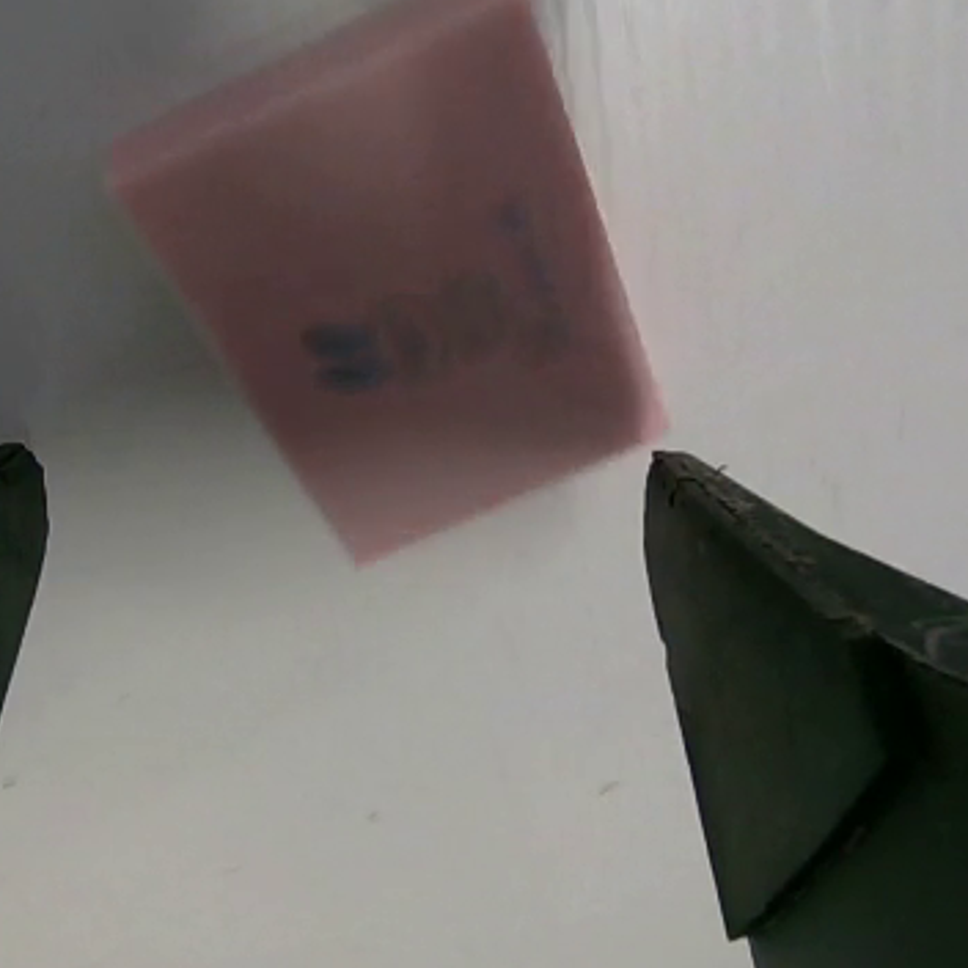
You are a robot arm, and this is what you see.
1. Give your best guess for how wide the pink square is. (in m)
0.052
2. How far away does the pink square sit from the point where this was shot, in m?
0.135
